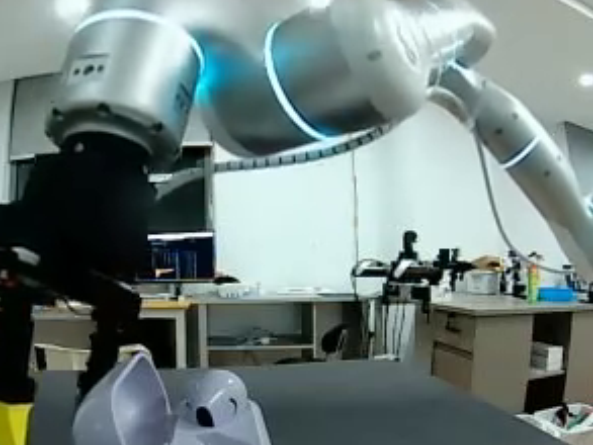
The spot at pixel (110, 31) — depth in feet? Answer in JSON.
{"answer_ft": 0.8}
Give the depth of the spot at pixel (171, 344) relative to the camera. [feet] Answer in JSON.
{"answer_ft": 7.5}
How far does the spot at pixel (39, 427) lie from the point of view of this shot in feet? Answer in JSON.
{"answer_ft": 1.2}
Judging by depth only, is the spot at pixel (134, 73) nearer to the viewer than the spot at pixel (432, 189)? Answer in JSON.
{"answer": true}
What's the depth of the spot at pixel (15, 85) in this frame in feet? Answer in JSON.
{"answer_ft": 9.0}
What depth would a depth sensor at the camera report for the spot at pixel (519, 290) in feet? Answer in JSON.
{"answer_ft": 8.1}
